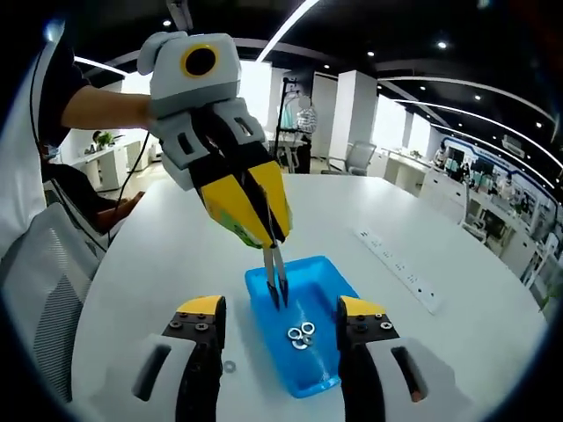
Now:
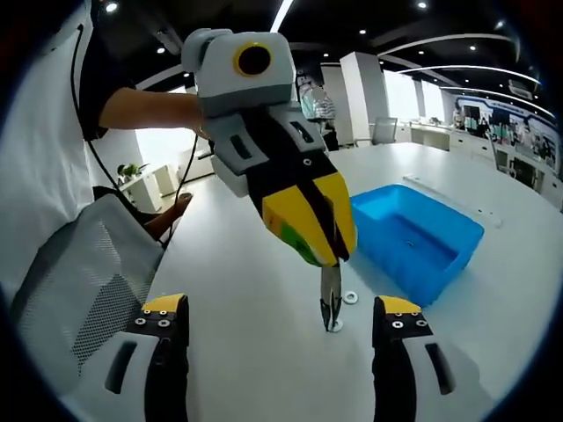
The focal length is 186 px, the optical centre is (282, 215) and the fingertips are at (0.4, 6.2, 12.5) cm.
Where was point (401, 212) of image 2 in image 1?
[321, 285]
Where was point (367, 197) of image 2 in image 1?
[293, 266]
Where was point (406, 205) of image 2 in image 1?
[326, 280]
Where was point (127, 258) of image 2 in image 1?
[69, 265]
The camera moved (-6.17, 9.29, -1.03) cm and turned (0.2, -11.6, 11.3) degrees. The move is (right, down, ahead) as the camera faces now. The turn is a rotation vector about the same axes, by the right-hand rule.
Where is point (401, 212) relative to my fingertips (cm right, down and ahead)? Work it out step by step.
Match in image 1: (321, 285)
Lens distortion: too large to triangulate
Depth ≈ 25.6 cm
Right of the camera ≈ 19.2 cm
Down from the camera ≈ -0.4 cm
Offset = (right, down, depth) - fingertips = (19.2, -0.4, 25.6) - (0.4, 6.2, 12.5) = (18.8, -6.6, 13.1) cm
Between the fingers? no
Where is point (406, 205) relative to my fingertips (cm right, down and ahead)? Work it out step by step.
Match in image 1: (326, 280)
Lens distortion: too large to triangulate
Depth ≈ 24.4 cm
Right of the camera ≈ 19.4 cm
Down from the camera ≈ -1.5 cm
Offset = (right, down, depth) - fingertips = (19.4, -1.5, 24.4) - (0.4, 6.2, 12.5) = (19.0, -7.7, 11.9) cm
Between the fingers? no
